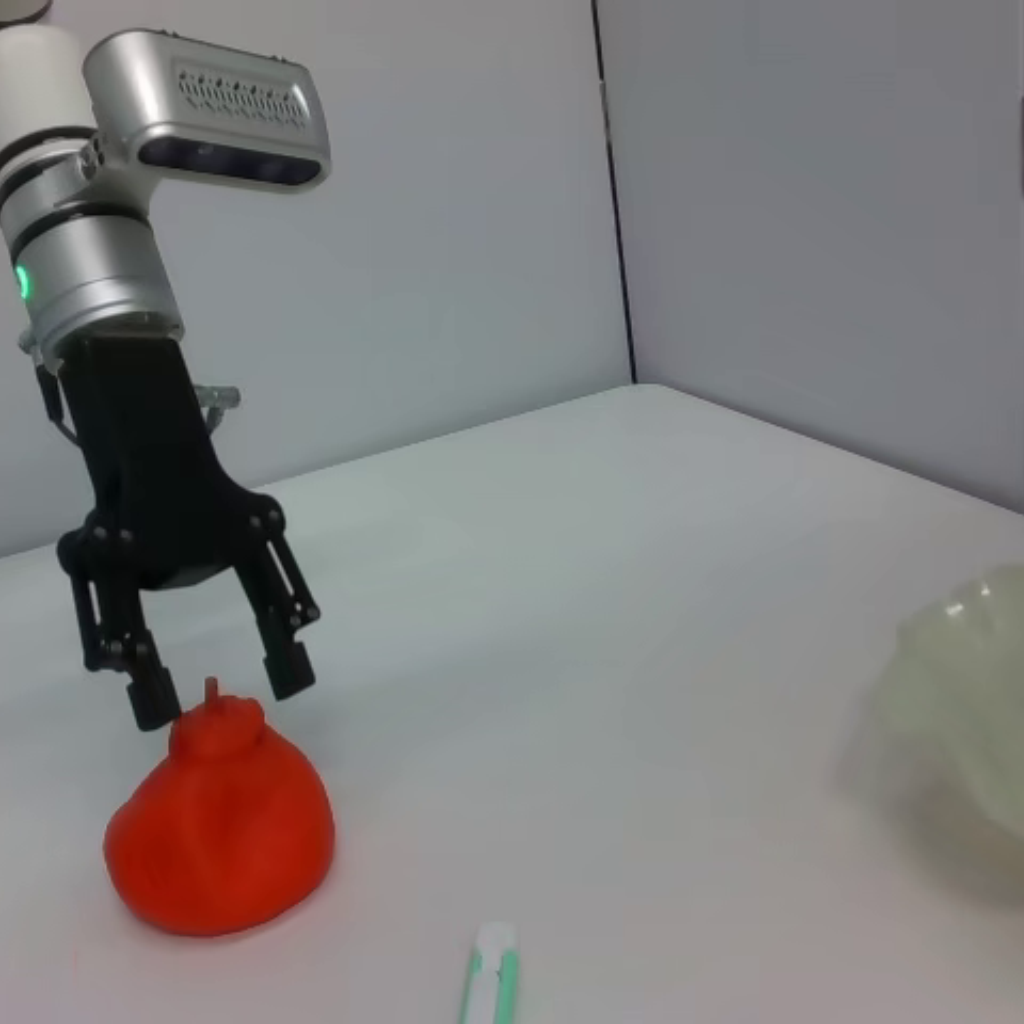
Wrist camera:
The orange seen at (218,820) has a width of 7.4 cm.
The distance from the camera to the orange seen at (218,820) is 45.8 cm.
